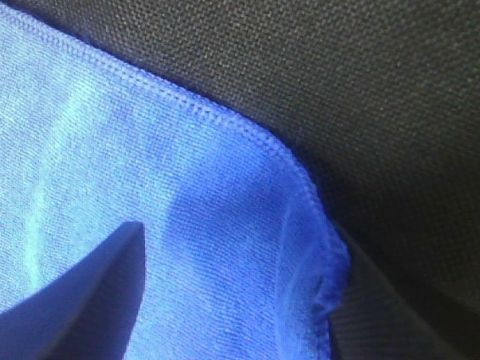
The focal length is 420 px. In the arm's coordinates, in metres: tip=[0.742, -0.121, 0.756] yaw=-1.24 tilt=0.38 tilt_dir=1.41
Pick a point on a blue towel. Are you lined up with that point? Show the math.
Blue towel: at (83, 143)
Where the gripper would land: (239, 246)
Offset right in the image ≈ -0.052 m
Offset up in the image ≈ 0.026 m
Image right, in the arm's axes = (cos(yaw), sin(yaw)) = (cos(-1.24), sin(-1.24)) = (0.325, -0.946)
Image up, in the arm's axes = (-sin(yaw), cos(yaw)) = (0.946, 0.325)
Move = offset right × image right + offset up × image up = -0.052 × (0.325, -0.946) + 0.026 × (0.946, 0.325) = (0.008, 0.058) m
New position = tip + move = (0.742, -0.121) + (0.008, 0.058) = (0.750, -0.063) m
Length of the move = √(0.008² + 0.058²) = 0.059 m
Lined up (within 0.02 m)? 0.059 ≥ 0.02, so no
